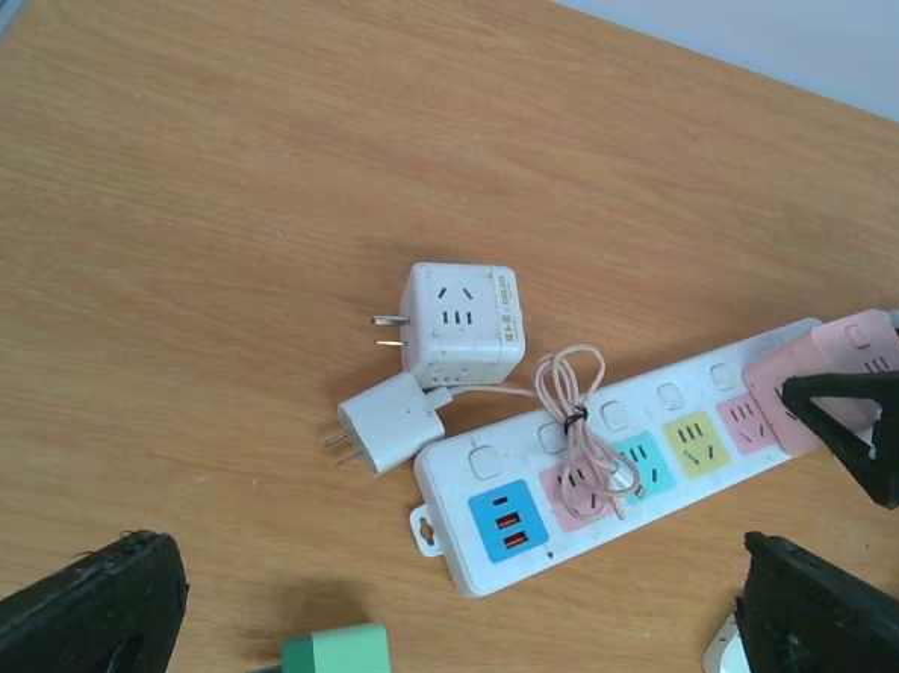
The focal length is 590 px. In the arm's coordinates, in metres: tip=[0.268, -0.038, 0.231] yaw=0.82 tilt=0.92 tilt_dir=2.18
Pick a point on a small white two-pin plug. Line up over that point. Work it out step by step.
Small white two-pin plug: at (389, 422)
Where the gripper would land: (340, 610)
Error right in the image ≈ 0.015 m
Error up in the image ≈ 0.089 m
Image right, in the arm's axes = (cos(yaw), sin(yaw)) = (cos(0.82), sin(0.82)) = (0.682, 0.731)
Image up, in the arm's axes = (-sin(yaw), cos(yaw)) = (-0.731, 0.682)
Move = error right × image right + error up × image up = 0.015 × (0.682, 0.731) + 0.089 × (-0.731, 0.682) = (-0.055, 0.072) m
Target = tip + move = (0.268, -0.038) + (-0.055, 0.072) = (0.213, 0.034) m
Distance to move = √((-0.055)² + 0.072²) = 0.091 m
Lined up already (within 0.02 m)? 0.091 ≥ 0.02, so no
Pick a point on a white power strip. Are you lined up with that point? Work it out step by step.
White power strip: at (686, 419)
Where the gripper would land: (340, 610)
Error right in the image ≈ 0.188 m
Error up in the image ≈ 0.107 m
Image right, in the arm's axes = (cos(yaw), sin(yaw)) = (cos(0.82), sin(0.82)) = (0.682, 0.731)
Image up, in the arm's axes = (-sin(yaw), cos(yaw)) = (-0.731, 0.682)
Move = error right × image right + error up × image up = 0.188 × (0.682, 0.731) + 0.107 × (-0.731, 0.682) = (0.050, 0.210) m
Target = tip + move = (0.268, -0.038) + (0.050, 0.210) = (0.318, 0.172) m
Distance to move = √(0.050² + 0.210²) = 0.216 m
Lined up (within 0.02 m)? 0.216 ≥ 0.02, so no
